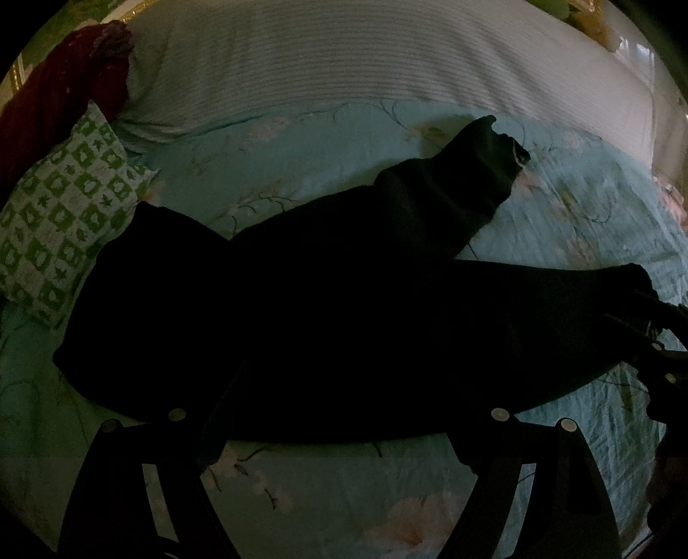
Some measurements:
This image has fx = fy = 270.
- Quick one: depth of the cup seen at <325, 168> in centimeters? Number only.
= Not found
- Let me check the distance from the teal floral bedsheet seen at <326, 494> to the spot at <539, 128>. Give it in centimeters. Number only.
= 70.4
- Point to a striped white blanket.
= <366, 69>
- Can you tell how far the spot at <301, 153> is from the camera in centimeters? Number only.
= 35.1
